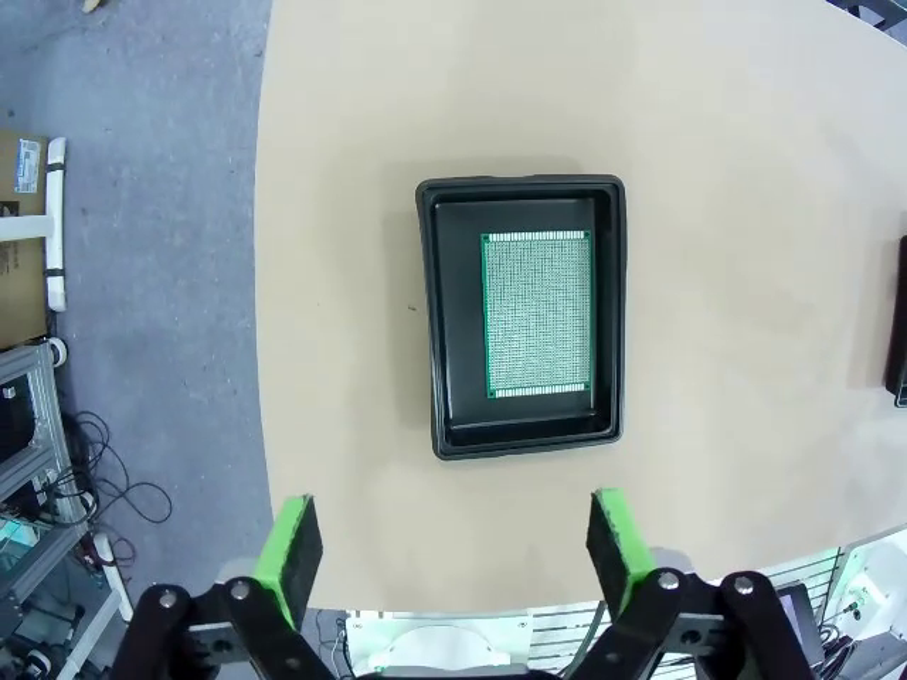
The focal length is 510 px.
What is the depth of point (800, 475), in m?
0.424
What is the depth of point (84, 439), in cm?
123.6
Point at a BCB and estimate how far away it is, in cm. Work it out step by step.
Pixel: (536, 315)
Opposite edges: (534, 231), (541, 393)
Span in the image = sqrt((541 - 534)**2 + (393 - 231)**2) = 162 px
Real span ~ 11.9 cm
Distance from the camera = focal length * real span / span in the image = 510 * 11.9 / 162 = 37.5 cm
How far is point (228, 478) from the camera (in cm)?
129.1
